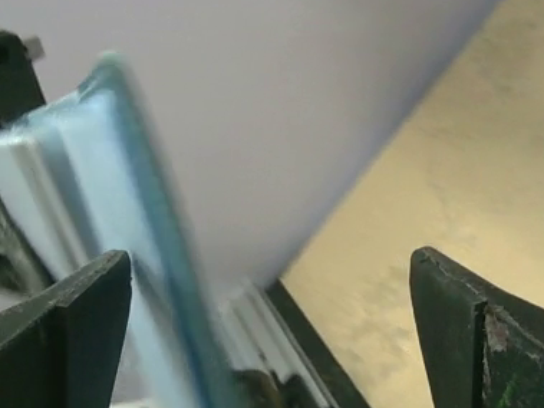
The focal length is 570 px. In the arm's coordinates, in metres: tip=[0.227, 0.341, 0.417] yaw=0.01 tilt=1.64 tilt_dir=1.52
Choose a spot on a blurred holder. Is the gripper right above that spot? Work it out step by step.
Blurred holder: pixel (149, 234)
Going straight down, the gripper lands at: (269, 258)
Offset right in the picture ≈ -0.008 m
Offset up in the picture ≈ -0.006 m, after correcting for the viewing angle (in raw pixels, the point is above the landing spot)
Picture right, in the arm's axes = (cos(yaw), sin(yaw)) = (cos(0.01), sin(0.01)) = (1.000, 0.010)
Picture up, in the arm's axes = (-sin(yaw), cos(yaw)) = (-0.010, 1.000)
Move = offset right × picture right + offset up × picture up = -0.008 × (1.000, 0.010) + (-0.006) × (-0.010, 1.000) = (-0.008, -0.006) m
Goal = tip + move = (0.227, 0.341) + (-0.008, -0.006) = (0.219, 0.335) m
Distance to move = √((-0.008)² + (-0.006)²) = 0.010 m
Lined up (within 0.02 m)? 0.010 < 0.02, so yes
